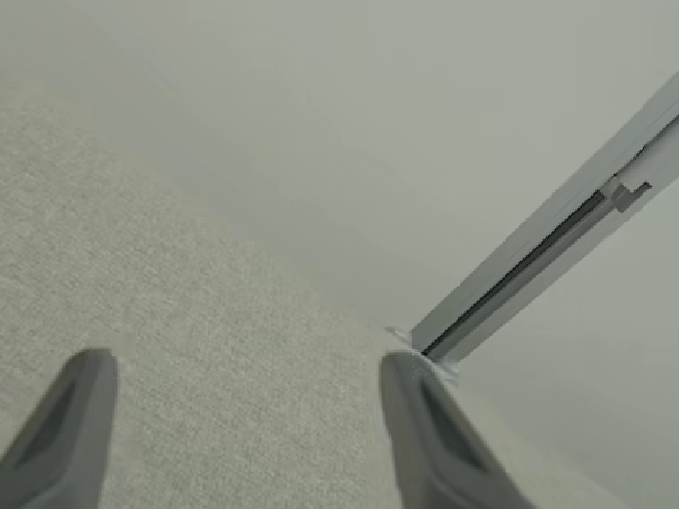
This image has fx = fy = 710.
Which has more distance from the camera: pixel x=619, y=270 or pixel x=41, y=450?
=> pixel x=619, y=270
Give me the depth of pixel x=296, y=387. I need it in inches. Leave out the unit.
=> 12.6
Check: pixel x=485, y=355 nearer than 70 inches to camera? (yes/no)
=> yes
Checking: how far is pixel x=19, y=488 from my camera right now in inches? Leave out the unit.
=> 3.0
